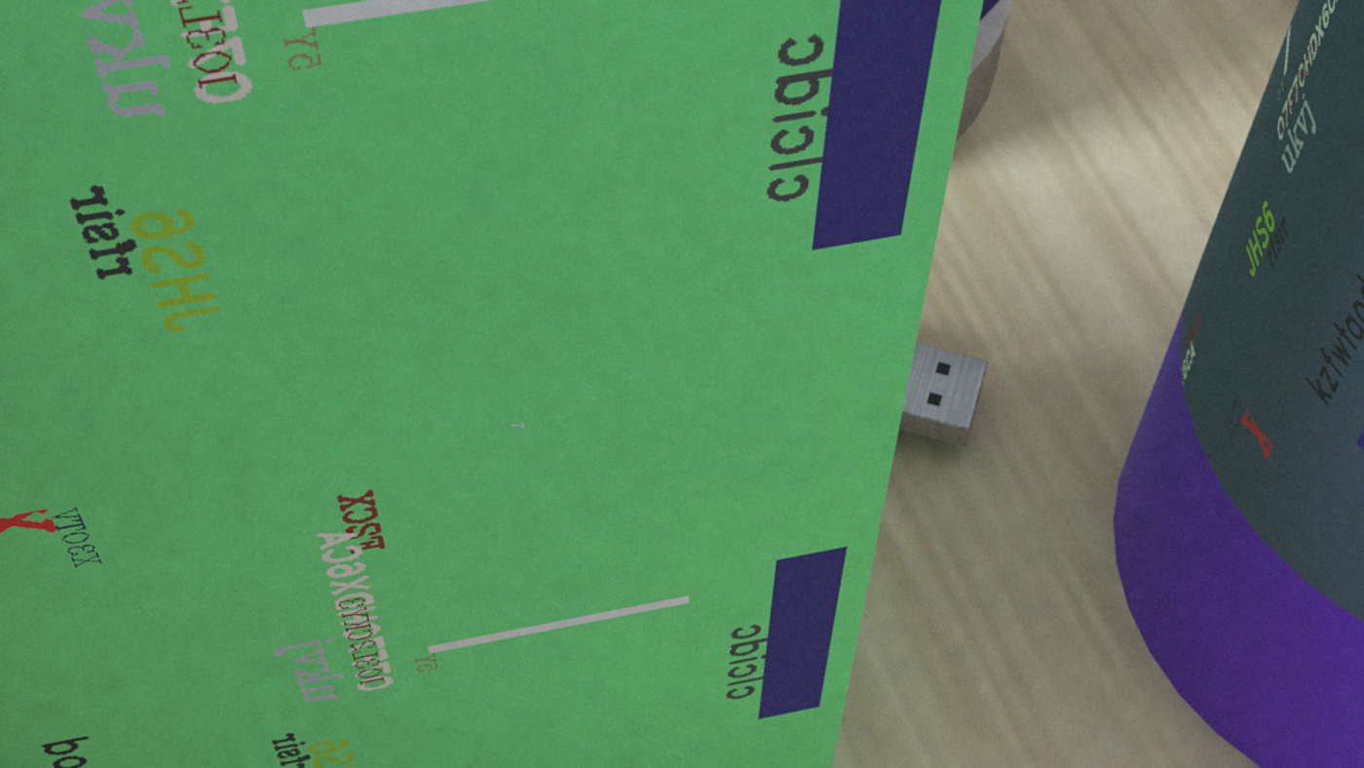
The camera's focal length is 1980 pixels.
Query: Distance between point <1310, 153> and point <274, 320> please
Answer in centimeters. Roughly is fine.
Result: 10
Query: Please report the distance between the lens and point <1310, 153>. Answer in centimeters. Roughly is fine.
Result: 19
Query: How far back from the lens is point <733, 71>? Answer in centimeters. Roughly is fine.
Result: 13
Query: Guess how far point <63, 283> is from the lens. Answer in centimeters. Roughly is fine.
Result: 13
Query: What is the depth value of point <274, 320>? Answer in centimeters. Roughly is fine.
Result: 14
